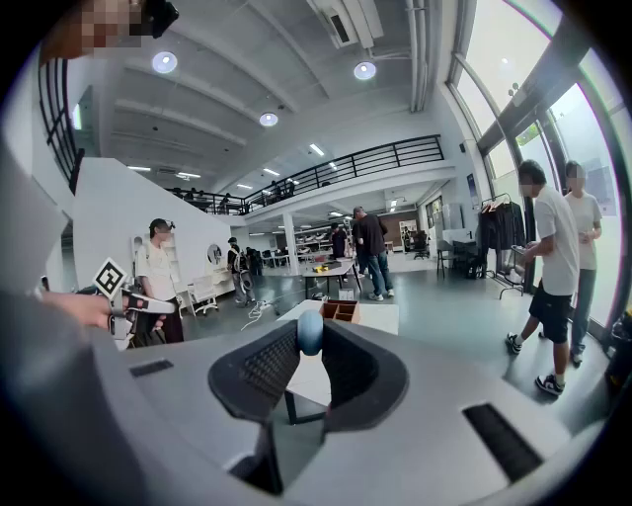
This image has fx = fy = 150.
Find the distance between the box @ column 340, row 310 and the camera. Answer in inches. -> about 30.1 in
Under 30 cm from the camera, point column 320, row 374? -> no
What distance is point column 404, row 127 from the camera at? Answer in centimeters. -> about 323.9 cm
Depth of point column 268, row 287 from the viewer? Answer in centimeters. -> about 436.8 cm
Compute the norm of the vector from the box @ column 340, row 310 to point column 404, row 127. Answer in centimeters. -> about 523.7 cm
